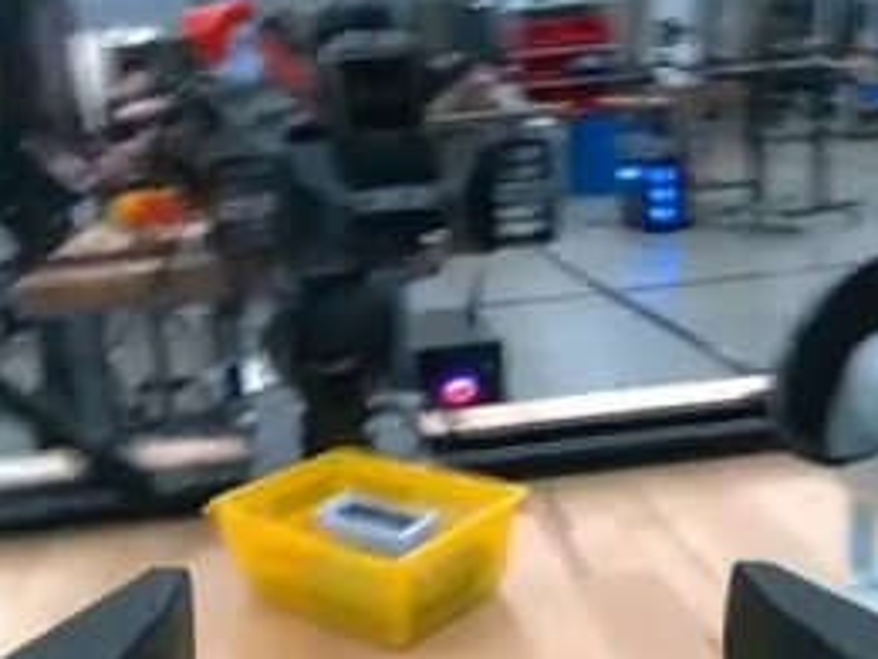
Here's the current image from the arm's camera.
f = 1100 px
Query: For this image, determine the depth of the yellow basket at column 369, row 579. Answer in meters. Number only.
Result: 0.567
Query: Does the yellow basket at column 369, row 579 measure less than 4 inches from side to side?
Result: No.
